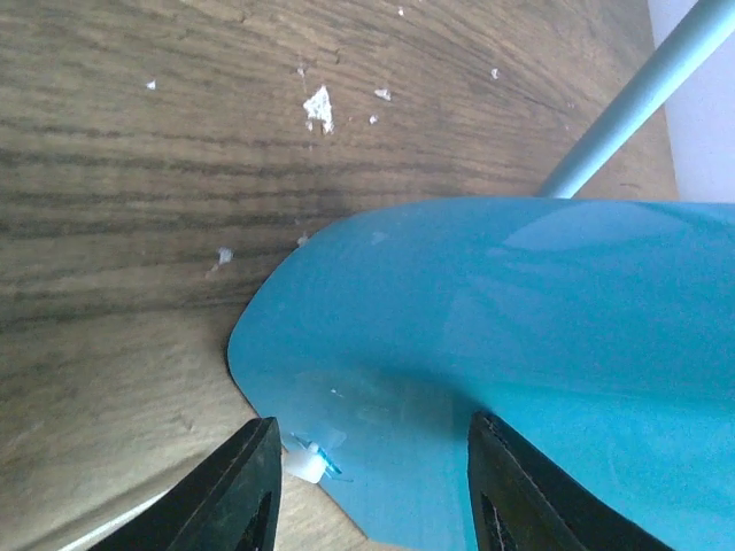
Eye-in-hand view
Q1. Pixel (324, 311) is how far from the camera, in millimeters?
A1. ~120 mm

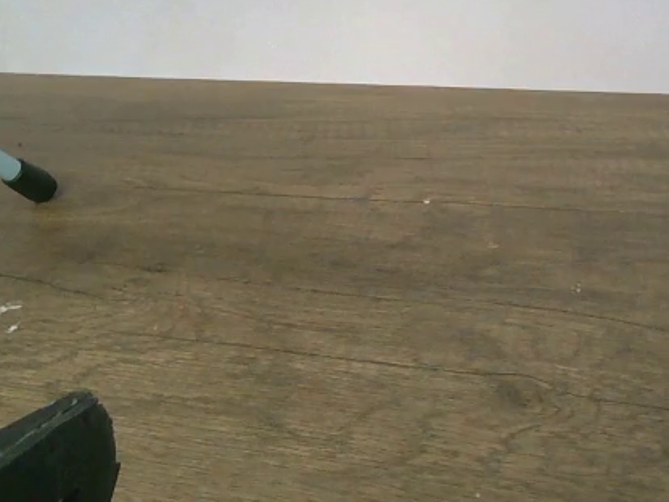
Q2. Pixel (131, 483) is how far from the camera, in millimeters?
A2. ~234 mm

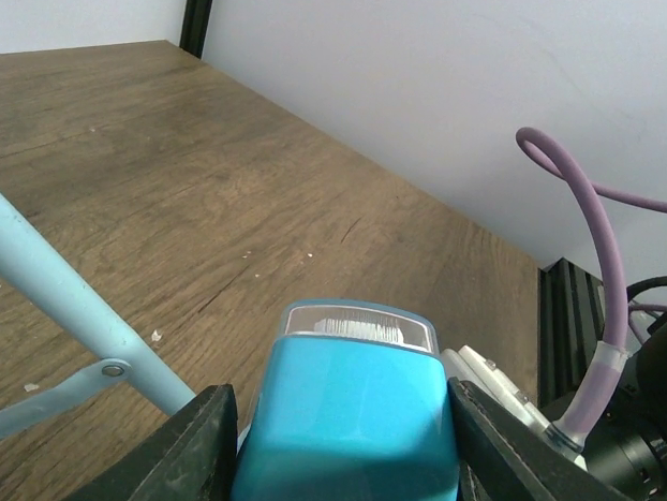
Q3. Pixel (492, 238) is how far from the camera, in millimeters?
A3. ~629 mm

